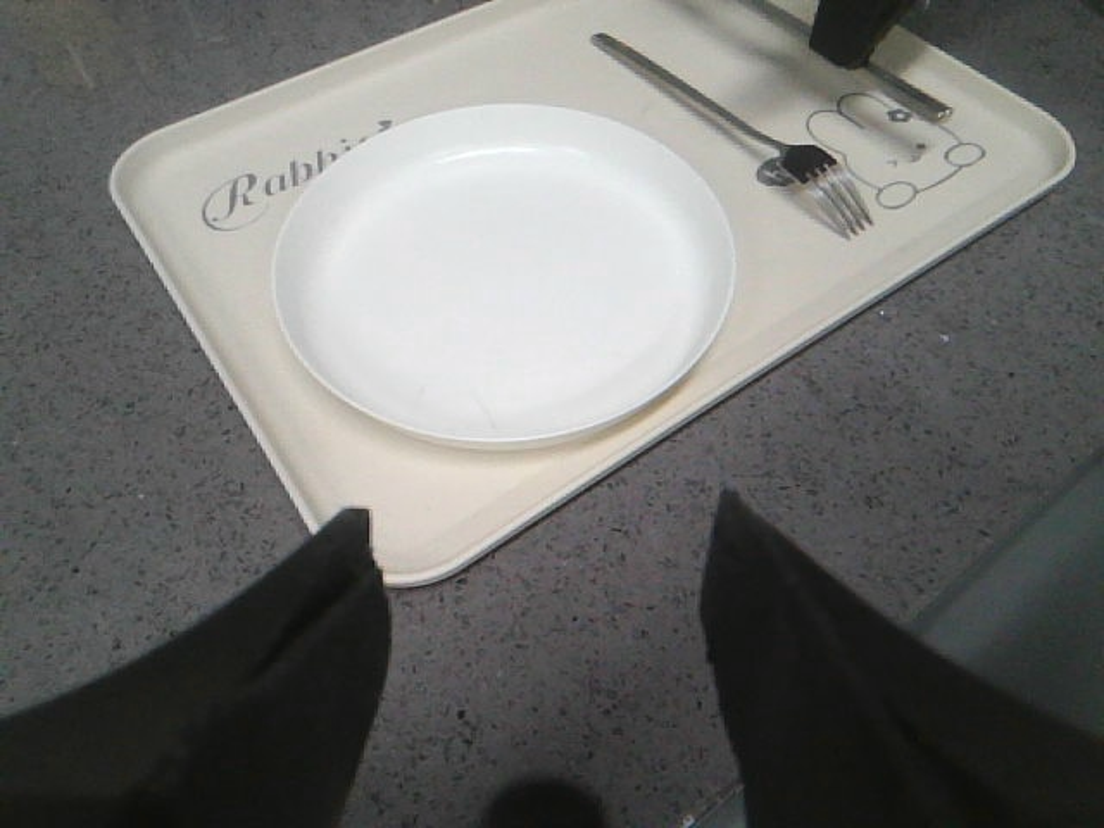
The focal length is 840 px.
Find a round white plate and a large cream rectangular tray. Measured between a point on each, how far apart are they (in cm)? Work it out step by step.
Round white plate: at (502, 266), depth ≈ 35.6 cm
Large cream rectangular tray: at (188, 188), depth ≈ 39.0 cm
Gap across the image ≈ 15.1 cm
Depth gap = 39.0 - 35.6 = 3.4 cm
Straight-line distance = sqrt(gap across the image^2 + depth gap^2) = sqrt(15.1^2 + 3.4^2) = 15.5 cm
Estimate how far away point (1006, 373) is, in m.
0.325
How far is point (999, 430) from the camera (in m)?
0.311
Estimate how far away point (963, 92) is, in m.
0.420
